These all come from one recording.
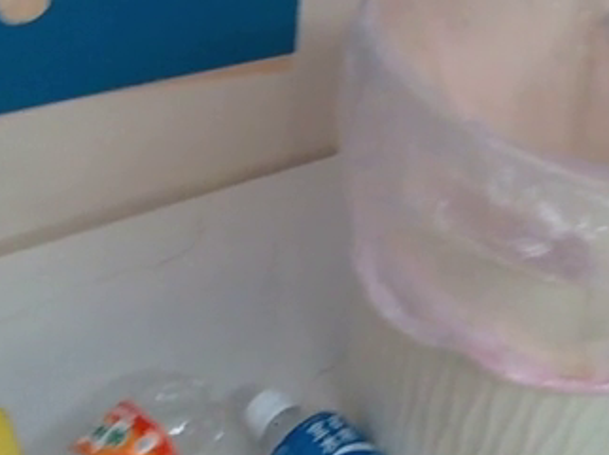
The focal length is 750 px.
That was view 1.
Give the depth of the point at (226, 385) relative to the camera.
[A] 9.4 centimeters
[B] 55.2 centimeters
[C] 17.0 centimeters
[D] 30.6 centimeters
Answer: [B]
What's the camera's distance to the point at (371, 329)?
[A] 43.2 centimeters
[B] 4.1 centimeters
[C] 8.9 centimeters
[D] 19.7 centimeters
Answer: [A]
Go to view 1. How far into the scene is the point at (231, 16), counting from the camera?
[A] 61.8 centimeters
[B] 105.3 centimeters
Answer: [A]
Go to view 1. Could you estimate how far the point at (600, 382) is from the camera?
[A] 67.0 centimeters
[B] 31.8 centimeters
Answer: [B]
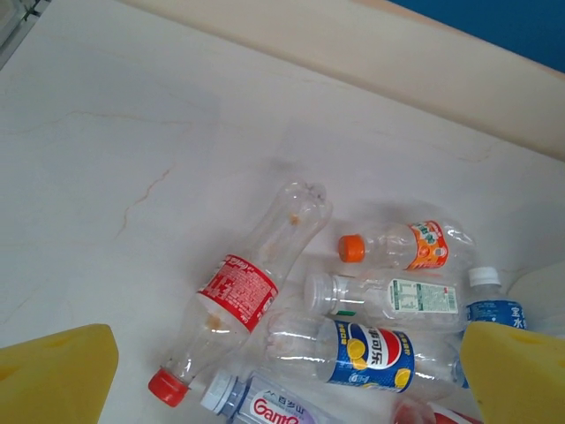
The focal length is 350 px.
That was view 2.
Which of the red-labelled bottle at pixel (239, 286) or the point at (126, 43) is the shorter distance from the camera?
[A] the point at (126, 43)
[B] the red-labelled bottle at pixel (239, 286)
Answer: [B]
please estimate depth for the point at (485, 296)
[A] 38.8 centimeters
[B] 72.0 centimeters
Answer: [A]
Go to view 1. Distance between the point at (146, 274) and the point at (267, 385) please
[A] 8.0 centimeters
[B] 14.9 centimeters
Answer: [B]
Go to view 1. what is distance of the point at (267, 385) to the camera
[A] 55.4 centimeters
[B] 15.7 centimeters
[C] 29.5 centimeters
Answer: [A]
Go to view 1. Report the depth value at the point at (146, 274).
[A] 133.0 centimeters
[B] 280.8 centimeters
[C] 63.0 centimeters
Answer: [C]
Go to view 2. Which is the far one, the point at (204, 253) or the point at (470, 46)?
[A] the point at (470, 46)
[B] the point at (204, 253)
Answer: [A]
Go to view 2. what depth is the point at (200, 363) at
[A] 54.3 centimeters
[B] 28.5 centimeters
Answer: [B]
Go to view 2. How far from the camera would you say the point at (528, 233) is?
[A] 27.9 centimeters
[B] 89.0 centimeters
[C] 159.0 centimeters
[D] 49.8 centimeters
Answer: [D]
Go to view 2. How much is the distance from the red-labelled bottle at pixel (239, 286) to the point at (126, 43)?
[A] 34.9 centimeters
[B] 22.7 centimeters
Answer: [A]
